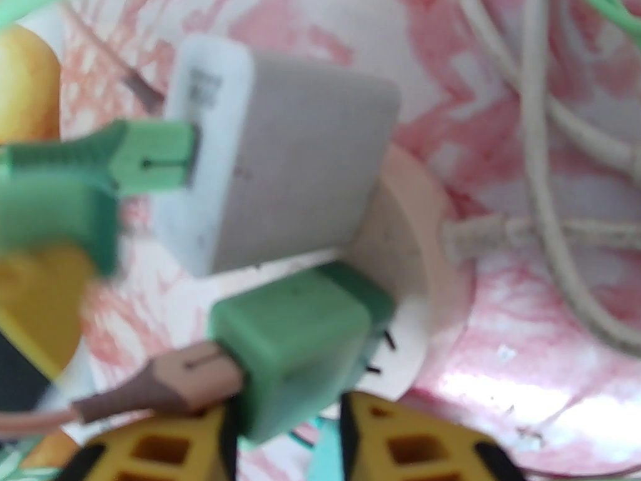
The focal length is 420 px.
<question>To close up the space between the gripper and the green plug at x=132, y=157, which way should the gripper move sideways?</question>
<answer>left</answer>
<question>Tell me the move, in the camera's own directions (left/right, up/down, forward/back), that brings the white charger at x=295, y=135 to where the green plug at x=132, y=157 is. Answer in cm.</question>
<answer>3.0 to the left / 0.5 down / 0.9 back</answer>
